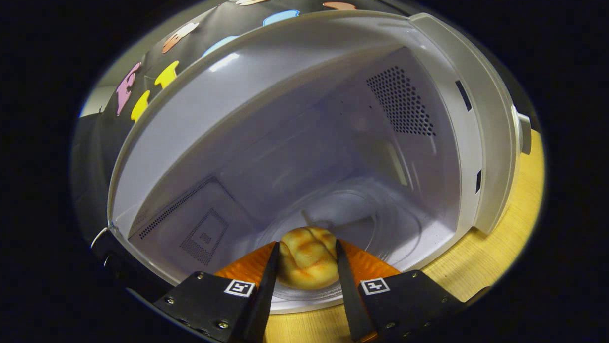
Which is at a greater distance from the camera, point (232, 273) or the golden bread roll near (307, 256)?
The golden bread roll near (307, 256), I'd say.

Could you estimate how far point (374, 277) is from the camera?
It's roughly 6.9 cm from the lens.

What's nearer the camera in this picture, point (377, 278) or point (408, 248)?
Looks like point (377, 278).

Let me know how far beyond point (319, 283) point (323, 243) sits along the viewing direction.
Estimated 2.7 cm.

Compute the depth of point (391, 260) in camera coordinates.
Close to 11.2 cm.

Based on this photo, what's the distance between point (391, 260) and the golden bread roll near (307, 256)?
Close to 8.1 cm.

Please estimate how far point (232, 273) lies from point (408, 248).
I get 14.8 cm.

